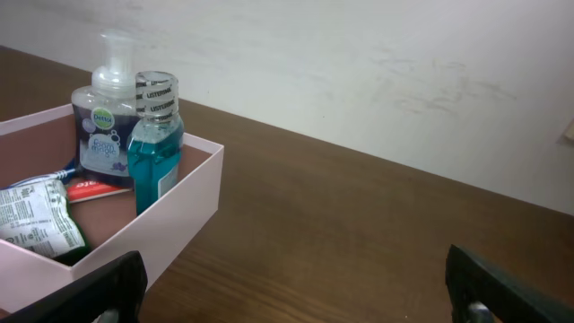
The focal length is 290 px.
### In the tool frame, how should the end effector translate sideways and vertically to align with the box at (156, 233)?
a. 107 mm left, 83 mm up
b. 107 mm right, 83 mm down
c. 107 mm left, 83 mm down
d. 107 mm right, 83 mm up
c

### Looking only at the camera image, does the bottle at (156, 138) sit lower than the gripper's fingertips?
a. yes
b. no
b

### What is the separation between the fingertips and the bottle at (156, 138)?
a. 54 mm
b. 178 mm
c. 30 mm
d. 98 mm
b

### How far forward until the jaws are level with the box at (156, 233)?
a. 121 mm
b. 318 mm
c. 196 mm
a

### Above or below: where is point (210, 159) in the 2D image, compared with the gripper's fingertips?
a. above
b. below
a

